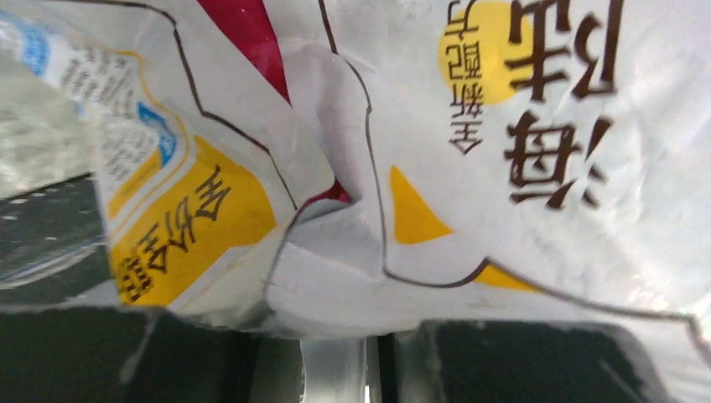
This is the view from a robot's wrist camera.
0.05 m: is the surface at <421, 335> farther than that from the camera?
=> no
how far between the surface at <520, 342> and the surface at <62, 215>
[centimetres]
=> 31.5
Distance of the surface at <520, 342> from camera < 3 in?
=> yes
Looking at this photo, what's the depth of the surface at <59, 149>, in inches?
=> 9.0
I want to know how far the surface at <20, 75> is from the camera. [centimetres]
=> 19.0
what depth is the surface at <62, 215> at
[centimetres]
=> 25.5
